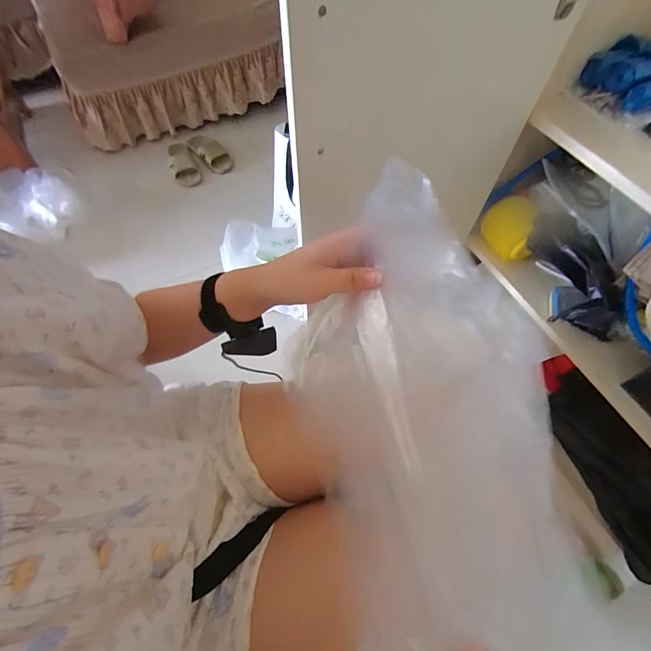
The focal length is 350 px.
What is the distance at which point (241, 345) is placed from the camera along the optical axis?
42.5 centimetres

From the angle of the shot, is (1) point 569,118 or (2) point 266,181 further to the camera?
(2) point 266,181

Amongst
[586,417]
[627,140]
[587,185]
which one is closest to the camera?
[627,140]

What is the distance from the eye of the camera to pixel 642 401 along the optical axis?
538 mm

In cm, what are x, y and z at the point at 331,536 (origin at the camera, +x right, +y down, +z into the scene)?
(0.6, 24.1, 39.9)

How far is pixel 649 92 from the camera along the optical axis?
1.503ft

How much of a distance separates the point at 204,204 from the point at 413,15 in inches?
49.12

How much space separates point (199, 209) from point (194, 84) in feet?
1.914

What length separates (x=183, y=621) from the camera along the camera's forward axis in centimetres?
28.5

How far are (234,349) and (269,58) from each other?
5.381 ft

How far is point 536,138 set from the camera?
55.9 cm

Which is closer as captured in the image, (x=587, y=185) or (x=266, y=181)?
(x=587, y=185)

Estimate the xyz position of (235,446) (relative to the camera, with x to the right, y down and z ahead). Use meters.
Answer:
(-0.109, 0.146, 0.421)

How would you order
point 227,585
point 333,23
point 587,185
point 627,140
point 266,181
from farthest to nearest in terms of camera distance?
1. point 266,181
2. point 587,185
3. point 627,140
4. point 333,23
5. point 227,585

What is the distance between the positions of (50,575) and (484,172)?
0.717m

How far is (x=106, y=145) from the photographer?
1530 mm

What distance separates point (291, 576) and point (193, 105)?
1.843m

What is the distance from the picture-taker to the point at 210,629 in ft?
1.130

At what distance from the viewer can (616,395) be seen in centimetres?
60.2

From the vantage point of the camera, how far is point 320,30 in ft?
1.384

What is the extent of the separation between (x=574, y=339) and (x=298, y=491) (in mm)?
558

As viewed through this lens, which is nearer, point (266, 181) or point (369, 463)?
point (369, 463)

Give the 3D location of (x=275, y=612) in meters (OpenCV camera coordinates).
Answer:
(-0.051, 0.294, 0.357)
